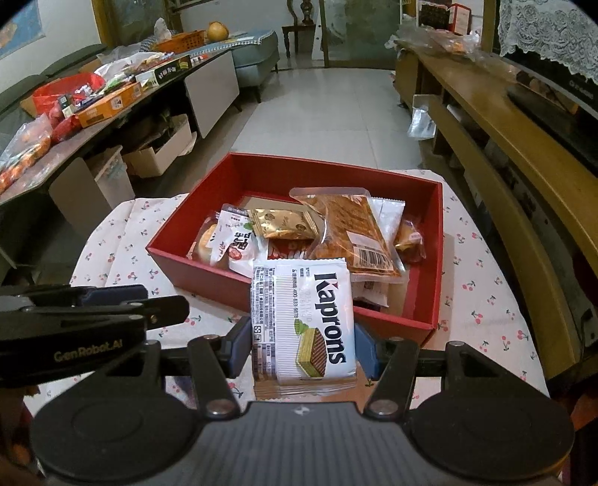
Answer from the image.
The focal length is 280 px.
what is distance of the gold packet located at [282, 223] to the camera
29.8 centimetres, roughly.
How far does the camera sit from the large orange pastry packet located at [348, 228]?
About 23.4 centimetres.
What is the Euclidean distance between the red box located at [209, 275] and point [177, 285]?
8.7 centimetres
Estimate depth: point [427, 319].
Depth: 20.6 centimetres.
